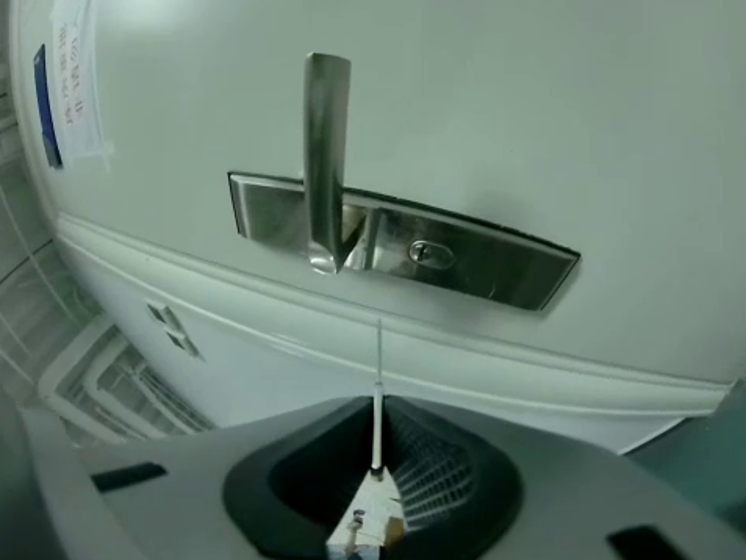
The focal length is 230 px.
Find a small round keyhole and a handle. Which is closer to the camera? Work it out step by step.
Small round keyhole: at (423, 252), depth: about 19.6 cm
Handle: at (327, 149), depth: about 10.4 cm
Compare the depths: 10.4 < 19.6
Closer to the camera: handle
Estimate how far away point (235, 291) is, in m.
0.304
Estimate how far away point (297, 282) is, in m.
0.272
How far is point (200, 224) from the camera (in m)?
0.249
